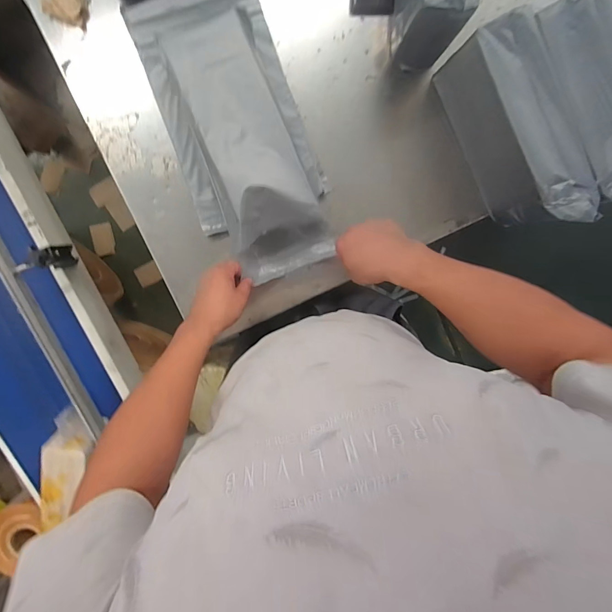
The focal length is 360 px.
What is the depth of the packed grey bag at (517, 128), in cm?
58.5
